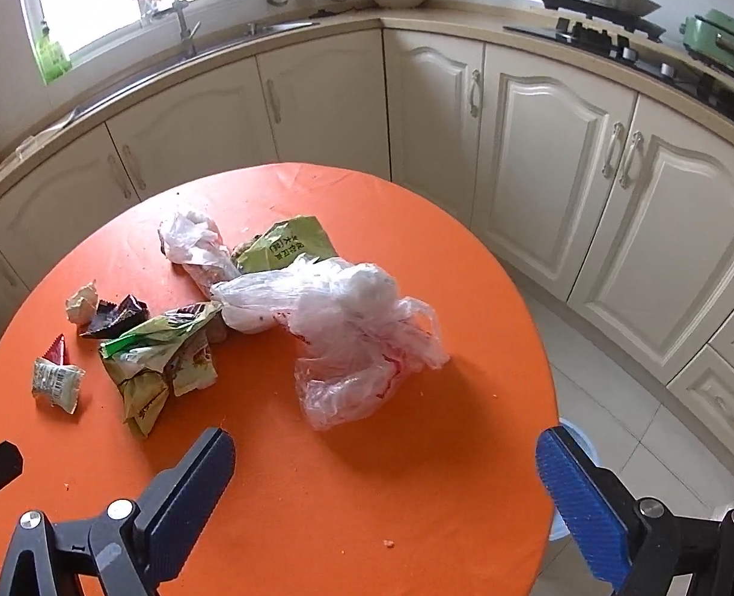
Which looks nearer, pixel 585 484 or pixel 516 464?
pixel 585 484

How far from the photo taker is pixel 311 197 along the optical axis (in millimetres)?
347

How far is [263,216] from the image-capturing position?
336 millimetres

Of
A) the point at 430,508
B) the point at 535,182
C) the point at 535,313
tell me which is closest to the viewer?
the point at 430,508

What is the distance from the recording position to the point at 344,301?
0.581 ft

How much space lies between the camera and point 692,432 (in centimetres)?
71.7

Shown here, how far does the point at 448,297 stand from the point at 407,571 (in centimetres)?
17.2

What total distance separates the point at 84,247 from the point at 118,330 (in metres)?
0.220

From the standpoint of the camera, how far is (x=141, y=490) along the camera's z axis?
172 millimetres

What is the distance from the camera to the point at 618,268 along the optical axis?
0.765 metres

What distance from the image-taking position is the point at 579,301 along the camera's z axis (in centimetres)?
93.0

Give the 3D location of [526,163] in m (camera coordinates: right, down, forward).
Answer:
(0.405, -0.352, 0.847)

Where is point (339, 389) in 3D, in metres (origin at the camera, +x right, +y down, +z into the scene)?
(-0.014, 0.045, 0.179)

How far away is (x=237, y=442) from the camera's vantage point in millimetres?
192

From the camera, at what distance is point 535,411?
18.6 centimetres

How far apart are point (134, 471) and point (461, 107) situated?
41.38 inches

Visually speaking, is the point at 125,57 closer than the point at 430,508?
No

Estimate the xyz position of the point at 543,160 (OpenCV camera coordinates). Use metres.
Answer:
(0.429, -0.348, 0.795)

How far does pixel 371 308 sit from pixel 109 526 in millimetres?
145

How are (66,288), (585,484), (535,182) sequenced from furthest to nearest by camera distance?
1. (535,182)
2. (66,288)
3. (585,484)

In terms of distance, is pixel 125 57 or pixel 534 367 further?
pixel 125 57

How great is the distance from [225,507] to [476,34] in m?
0.998

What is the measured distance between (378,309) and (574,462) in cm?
11.9
